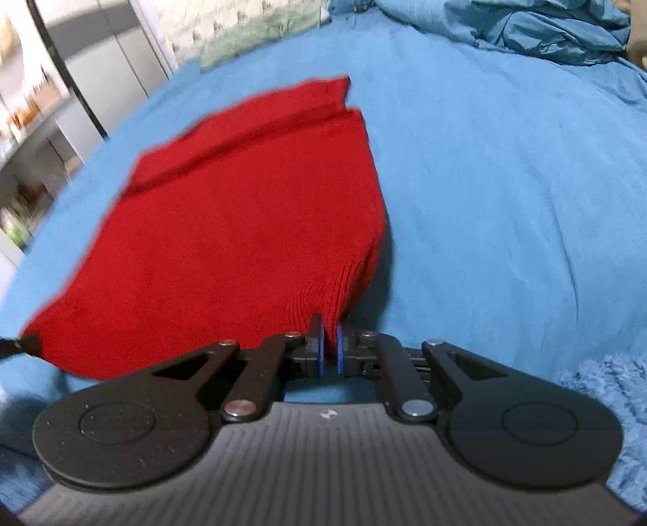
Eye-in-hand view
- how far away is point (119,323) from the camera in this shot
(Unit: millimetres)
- Looks like 241 millimetres.
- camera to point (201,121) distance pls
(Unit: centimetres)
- Close to 55.2 centimetres.
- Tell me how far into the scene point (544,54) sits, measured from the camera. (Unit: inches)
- Depth: 15.3 inches.
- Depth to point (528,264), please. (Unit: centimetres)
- Close to 18.0 centimetres.
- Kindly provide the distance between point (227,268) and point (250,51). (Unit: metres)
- About 1.262 metres, straight-line.
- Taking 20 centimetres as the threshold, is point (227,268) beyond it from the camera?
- yes
